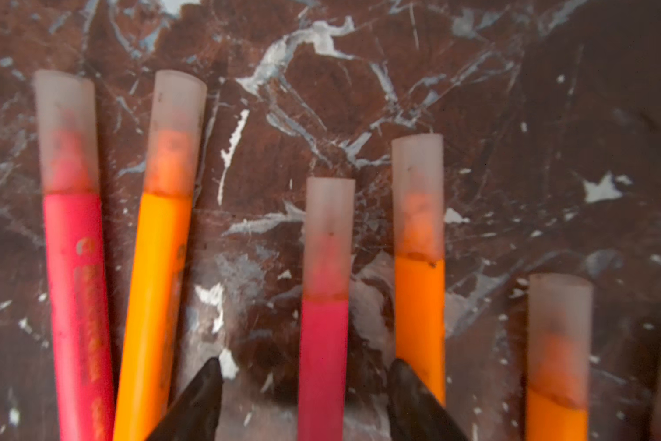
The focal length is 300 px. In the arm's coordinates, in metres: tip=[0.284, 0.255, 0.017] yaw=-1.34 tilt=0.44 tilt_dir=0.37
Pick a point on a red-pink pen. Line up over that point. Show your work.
Red-pink pen: pixel (322, 370)
Where the gripper would land: (298, 372)
Gap right in the image: about 0.007 m
Gap up in the image: about 0.004 m
Image right, in the arm's axes = (cos(yaw), sin(yaw)) = (cos(-1.34), sin(-1.34)) = (0.229, -0.973)
Image up, in the arm's axes = (-sin(yaw), cos(yaw)) = (0.973, 0.229)
Move = gap right * image right + gap up * image up = 0.007 * (0.229, -0.973) + 0.004 * (0.973, 0.229) = (0.005, -0.006) m
Target = tip + move = (0.284, 0.255) + (0.005, -0.006) = (0.289, 0.249) m
Length of the move = sqrt(0.005^2 + (-0.006)^2) = 0.008 m
Lined up before moving (within 0.02 m)? 0.008 < 0.02, so yes
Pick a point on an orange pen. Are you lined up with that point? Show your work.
Orange pen: pixel (156, 280)
Where the gripper would land: (298, 372)
Gap right in the image: about -0.044 m
Gap up in the image: about 0.027 m
Image right, in the arm's axes = (cos(yaw), sin(yaw)) = (cos(-1.34), sin(-1.34)) = (0.229, -0.973)
Image up, in the arm's axes = (-sin(yaw), cos(yaw)) = (0.973, 0.229)
Move = gap right * image right + gap up * image up = -0.044 * (0.229, -0.973) + 0.027 * (0.973, 0.229) = (0.016, 0.049) m
Target = tip + move = (0.284, 0.255) + (0.016, 0.049) = (0.300, 0.304) m
Length of the move = sqrt(0.016^2 + 0.049^2) = 0.052 m
Lined up (within 0.02 m)? 0.052 >= 0.02, so no
